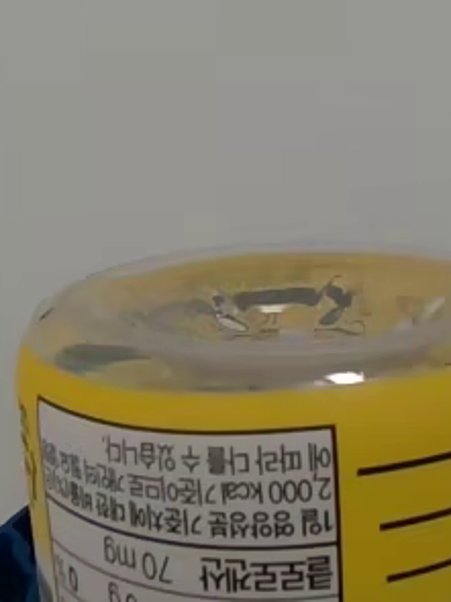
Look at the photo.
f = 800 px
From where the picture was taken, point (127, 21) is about 25.6 cm away.
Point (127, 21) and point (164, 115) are 3.2 cm apart.
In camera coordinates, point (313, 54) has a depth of 26.1 cm.
